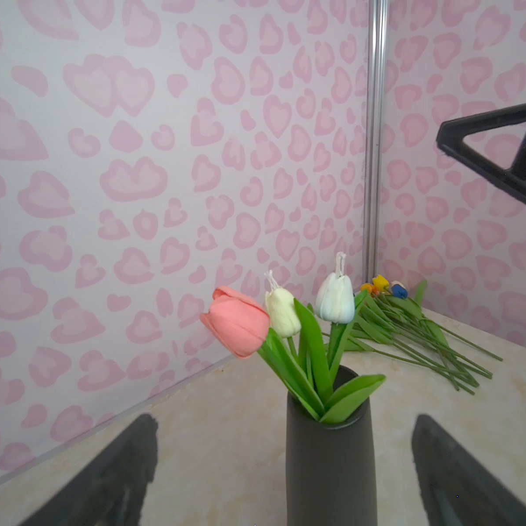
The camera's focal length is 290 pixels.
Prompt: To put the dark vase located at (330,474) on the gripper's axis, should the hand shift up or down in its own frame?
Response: down

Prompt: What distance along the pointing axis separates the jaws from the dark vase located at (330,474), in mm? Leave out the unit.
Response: 79

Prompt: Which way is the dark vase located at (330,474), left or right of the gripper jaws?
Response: right

